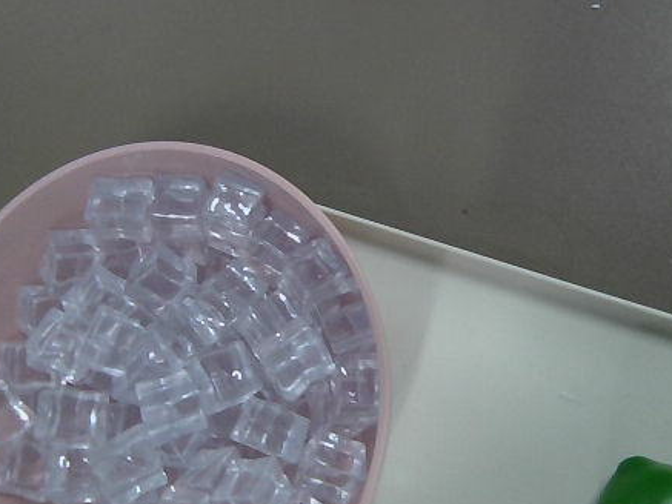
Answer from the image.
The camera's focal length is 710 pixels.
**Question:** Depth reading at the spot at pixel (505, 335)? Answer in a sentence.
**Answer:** The spot at pixel (505, 335) lies at roughly 33.0 centimetres from the camera.

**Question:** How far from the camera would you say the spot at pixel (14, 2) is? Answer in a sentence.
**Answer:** From the viewpoint of this photo, the spot at pixel (14, 2) is 46.4 centimetres away.

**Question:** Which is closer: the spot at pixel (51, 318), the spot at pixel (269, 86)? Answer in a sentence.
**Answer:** In the comparison between the spot at pixel (51, 318) and the spot at pixel (269, 86), the closer to the camera is the spot at pixel (51, 318).

